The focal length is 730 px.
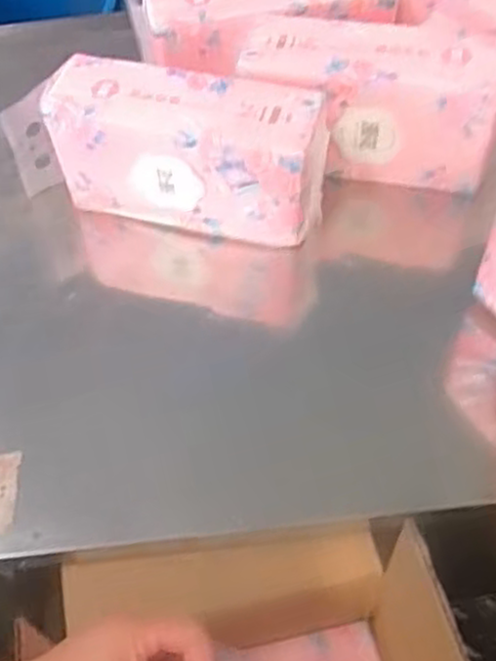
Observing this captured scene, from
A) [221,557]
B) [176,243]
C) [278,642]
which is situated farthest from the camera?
[176,243]

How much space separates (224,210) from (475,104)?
0.25 metres

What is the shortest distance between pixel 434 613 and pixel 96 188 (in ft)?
1.75

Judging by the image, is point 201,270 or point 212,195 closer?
point 212,195

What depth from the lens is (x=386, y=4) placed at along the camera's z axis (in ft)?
2.42

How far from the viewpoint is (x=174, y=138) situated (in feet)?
2.13

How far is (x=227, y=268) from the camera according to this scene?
0.77m

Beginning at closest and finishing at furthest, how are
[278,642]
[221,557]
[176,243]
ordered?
[221,557], [278,642], [176,243]

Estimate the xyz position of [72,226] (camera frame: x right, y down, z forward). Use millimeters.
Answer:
(-192, -115, 801)

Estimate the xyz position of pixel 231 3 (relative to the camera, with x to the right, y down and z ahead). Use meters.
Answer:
(-0.016, -0.331, 0.743)

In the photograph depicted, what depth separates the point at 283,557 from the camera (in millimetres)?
589

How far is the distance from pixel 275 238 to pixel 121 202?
16.2cm

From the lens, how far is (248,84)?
68.2cm

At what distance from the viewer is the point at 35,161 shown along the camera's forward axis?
29.77 inches

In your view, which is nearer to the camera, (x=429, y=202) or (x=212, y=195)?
(x=212, y=195)

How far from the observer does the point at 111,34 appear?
0.90 meters

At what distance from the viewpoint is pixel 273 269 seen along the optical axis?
0.75m

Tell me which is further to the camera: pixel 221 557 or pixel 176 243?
pixel 176 243

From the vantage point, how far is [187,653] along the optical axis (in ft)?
1.33

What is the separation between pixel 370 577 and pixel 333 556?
33 millimetres

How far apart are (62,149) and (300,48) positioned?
24.8 centimetres

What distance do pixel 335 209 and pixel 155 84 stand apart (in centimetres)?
24.1

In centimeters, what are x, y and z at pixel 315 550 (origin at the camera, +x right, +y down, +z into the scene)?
(5.4, 17.7, 58.8)
